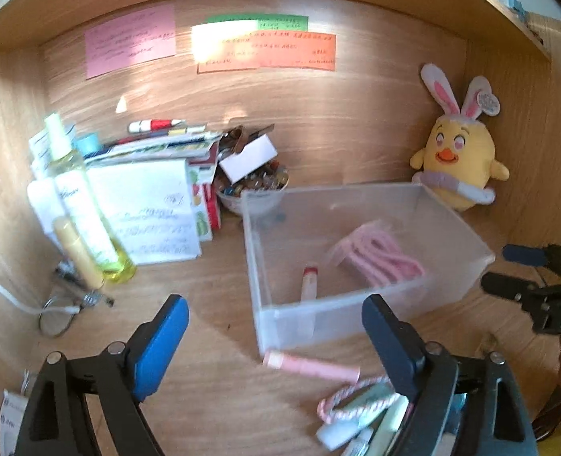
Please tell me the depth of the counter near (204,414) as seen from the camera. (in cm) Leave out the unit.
15.2
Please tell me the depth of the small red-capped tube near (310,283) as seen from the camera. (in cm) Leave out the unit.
24.7
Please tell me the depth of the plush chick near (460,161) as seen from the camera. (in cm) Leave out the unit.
32.2
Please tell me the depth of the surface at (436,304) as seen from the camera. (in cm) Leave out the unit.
22.2
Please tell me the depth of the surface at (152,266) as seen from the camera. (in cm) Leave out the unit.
28.5
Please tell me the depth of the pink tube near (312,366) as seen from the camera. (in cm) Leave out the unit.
18.1
